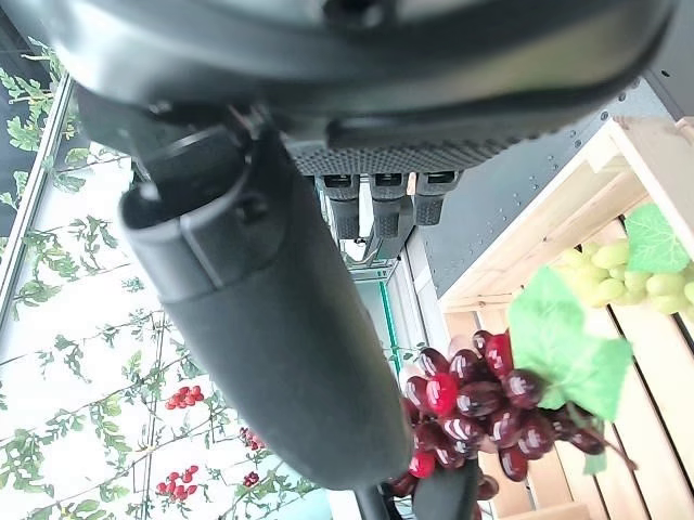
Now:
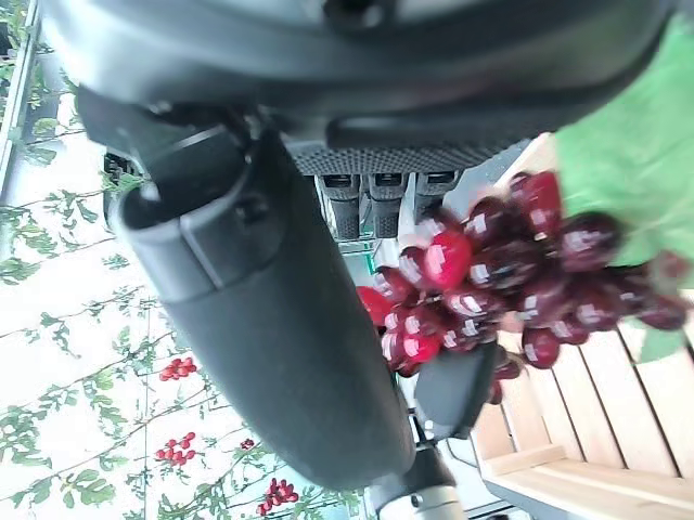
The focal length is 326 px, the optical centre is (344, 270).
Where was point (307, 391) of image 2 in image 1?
on the gripper
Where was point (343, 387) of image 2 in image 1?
on the gripper
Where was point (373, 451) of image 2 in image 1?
on the gripper
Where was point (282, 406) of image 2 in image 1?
on the gripper
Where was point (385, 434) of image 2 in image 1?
on the gripper
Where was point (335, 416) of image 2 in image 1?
on the gripper
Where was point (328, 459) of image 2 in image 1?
on the gripper
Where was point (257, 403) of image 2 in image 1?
on the gripper
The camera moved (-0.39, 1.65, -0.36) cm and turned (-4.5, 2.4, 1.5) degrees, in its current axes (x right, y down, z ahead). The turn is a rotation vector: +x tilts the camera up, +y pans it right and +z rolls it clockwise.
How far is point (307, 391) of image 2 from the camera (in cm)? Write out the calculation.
Match in image 1: it moves with the camera, so can't triangulate
Depth by eye ≈ 6.2 cm
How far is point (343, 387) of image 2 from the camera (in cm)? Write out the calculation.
Match in image 1: it moves with the camera, so can't triangulate
Depth by eye ≈ 6.5 cm
